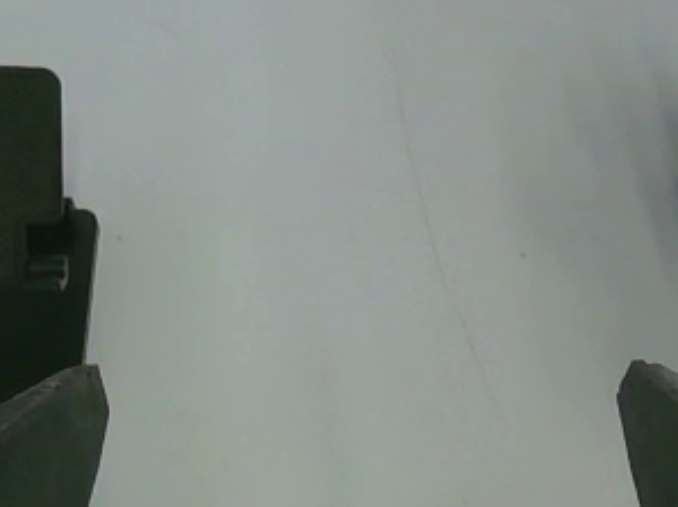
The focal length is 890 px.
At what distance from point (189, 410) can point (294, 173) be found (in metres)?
0.158

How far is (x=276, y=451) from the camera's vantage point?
0.431 meters

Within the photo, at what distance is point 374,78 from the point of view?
57.3 centimetres

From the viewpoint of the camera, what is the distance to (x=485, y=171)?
1.769 feet

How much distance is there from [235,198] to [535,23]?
25.7 centimetres

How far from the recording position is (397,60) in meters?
0.584

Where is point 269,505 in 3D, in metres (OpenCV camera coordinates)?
(-0.032, 0.118, 0.417)

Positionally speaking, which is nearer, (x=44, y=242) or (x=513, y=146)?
(x=44, y=242)

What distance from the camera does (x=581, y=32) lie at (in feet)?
2.016

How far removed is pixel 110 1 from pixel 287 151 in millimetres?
168

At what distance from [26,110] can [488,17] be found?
1.136 ft

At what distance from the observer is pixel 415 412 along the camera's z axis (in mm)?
449

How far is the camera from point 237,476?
0.423 meters

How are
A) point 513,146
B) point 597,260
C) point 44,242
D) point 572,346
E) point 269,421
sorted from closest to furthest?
point 44,242
point 269,421
point 572,346
point 597,260
point 513,146

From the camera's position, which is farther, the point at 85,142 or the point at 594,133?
the point at 594,133

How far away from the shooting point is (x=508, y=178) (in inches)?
21.16

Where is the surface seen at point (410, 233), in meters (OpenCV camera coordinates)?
(0.041, -0.012, 0.510)

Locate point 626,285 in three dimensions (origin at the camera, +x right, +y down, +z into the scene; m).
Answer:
(0.165, 0.018, 0.502)

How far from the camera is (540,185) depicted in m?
0.537

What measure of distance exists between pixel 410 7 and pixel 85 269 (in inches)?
11.47

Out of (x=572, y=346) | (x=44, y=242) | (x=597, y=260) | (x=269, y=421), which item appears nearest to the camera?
(x=44, y=242)

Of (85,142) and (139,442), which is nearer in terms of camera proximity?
(139,442)

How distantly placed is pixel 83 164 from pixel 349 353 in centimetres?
19.0
